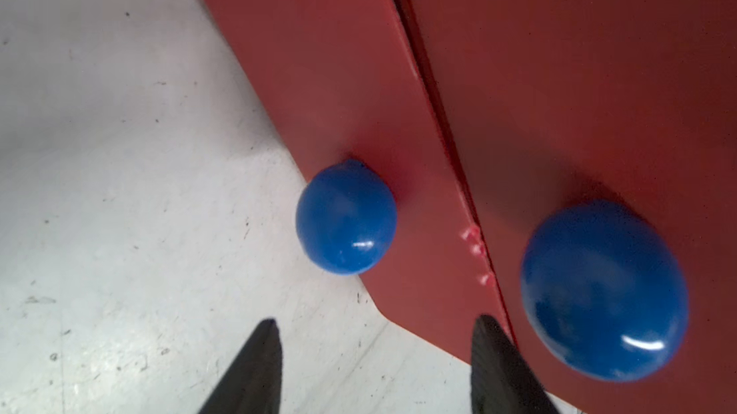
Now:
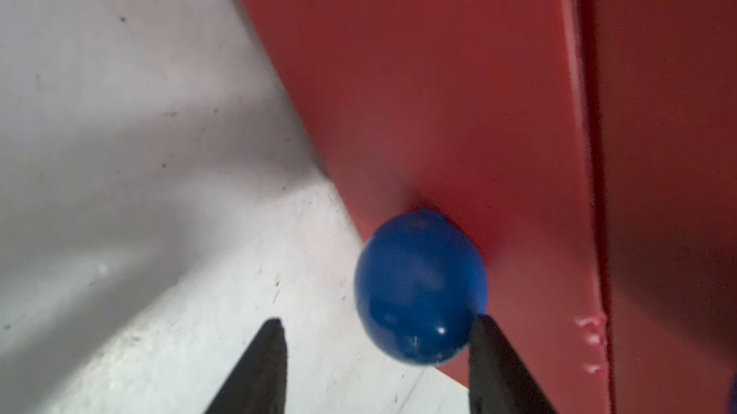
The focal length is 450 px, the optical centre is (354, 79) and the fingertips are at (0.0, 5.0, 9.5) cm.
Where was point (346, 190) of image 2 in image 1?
[295, 149]
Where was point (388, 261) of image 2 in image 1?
[321, 196]
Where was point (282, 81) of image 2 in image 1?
[242, 68]
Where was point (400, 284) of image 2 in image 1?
[330, 213]
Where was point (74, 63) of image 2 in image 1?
[94, 43]
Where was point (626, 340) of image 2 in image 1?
[495, 247]
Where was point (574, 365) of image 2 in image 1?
[470, 277]
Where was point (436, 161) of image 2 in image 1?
[358, 128]
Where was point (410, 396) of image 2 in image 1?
[373, 344]
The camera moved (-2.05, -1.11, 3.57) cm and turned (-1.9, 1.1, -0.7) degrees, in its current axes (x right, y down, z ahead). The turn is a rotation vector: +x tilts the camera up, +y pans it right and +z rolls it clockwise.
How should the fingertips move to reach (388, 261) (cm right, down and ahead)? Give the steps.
Same point in image 1: (321, 196)
Lens distortion: small
With the camera's turn undone = (321, 196) rotated by (1.9, -1.1, 0.7) degrees = (311, 180)
Shift in y = 180 − 261 = -81 px
Pixels from centre = 180 − 79 = 101 px
Depth = (focal length × move down − pixels from centre × move ahead) ÷ shift = (450 × (-1.11) − 101 × 3.57) ÷ (-81) = (-499.5 − 360.57) ÷ (-81) = -860.07 ÷ (-81) = 10.6 cm
Right of the camera ≈ 0.8 cm
Down from the camera ≈ 4.0 cm
From the fingertips = (right, down, depth) − fingertips = (0.8, 4.0, 10.6) − (0.0, 5.0, 9.5) = (0.8, -1.0, 1.1) cm
Would the fingertips close on that exact spot? maybe
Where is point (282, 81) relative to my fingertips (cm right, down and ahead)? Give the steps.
Same point in image 1: (242, 68)
Lens distortion: small
With the camera's turn undone = (242, 68) rotated by (1.9, -1.1, 0.7) degrees = (233, 52)
Shift in x = 233 − 282 = -49 px
Pixels from centre = 233 − 354 = -121 px
Depth = (focal length × move right − pixels from centre × move ahead) ÷ shift = (450 × (-2.05) − (-121) × 3.57) ÷ (-49) = (-922.5 − (-431.97)) ÷ (-49) = -490.53 ÷ (-49) = 10.0 cm
Right of the camera = (x − centre x) × depth ÷ focal length = (282 − 354) × 10.0 ÷ 450 = -1.6 cm
Down from the camera = (y − centre y) × depth ÷ focal length = (81 − 79) × 10.0 ÷ 450 = 0.0 cm
From the fingertips = (right, down, depth) − fingertips = (-1.6, 0.0, 10.0) − (0.0, 5.0, 9.5) = (-1.6, -5.0, 0.5) cm
Would the fingertips close on that exact spot? no
